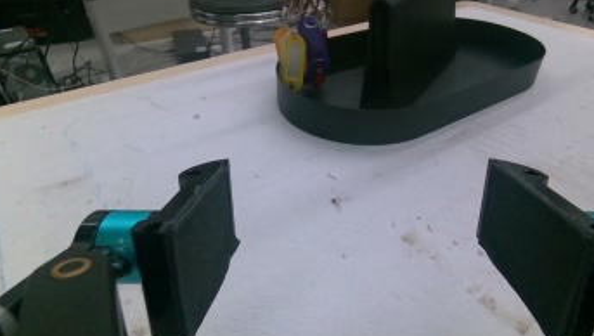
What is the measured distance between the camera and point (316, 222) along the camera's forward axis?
220 mm

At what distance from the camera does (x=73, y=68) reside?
78.48 inches

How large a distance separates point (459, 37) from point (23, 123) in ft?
1.51

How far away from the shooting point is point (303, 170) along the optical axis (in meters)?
0.26

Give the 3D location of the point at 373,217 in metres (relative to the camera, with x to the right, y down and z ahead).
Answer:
(0.046, 0.030, 0.222)

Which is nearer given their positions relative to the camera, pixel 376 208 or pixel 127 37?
pixel 376 208

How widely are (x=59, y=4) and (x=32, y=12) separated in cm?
14.6

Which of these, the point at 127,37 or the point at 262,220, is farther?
the point at 127,37

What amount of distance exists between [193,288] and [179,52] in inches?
86.83

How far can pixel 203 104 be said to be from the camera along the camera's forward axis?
344 millimetres

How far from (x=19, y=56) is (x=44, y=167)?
1.35 meters

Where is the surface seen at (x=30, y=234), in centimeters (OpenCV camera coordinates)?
(-15.0, 3.8, 22.1)

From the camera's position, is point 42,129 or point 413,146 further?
point 42,129

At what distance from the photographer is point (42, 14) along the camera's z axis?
7.326 ft

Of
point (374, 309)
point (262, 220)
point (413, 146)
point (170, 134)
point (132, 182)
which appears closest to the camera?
point (374, 309)

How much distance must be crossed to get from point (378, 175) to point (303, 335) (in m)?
0.12

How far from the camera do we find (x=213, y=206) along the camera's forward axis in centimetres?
9.0

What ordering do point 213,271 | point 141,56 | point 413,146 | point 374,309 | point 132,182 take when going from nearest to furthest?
point 213,271
point 374,309
point 132,182
point 413,146
point 141,56

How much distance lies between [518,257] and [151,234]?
81 mm

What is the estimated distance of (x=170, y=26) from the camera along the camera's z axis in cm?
234.3

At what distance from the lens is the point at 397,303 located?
17.4 cm

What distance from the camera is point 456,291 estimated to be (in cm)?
17.7

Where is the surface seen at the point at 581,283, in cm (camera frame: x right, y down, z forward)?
(5.3, 2.2, 6.6)
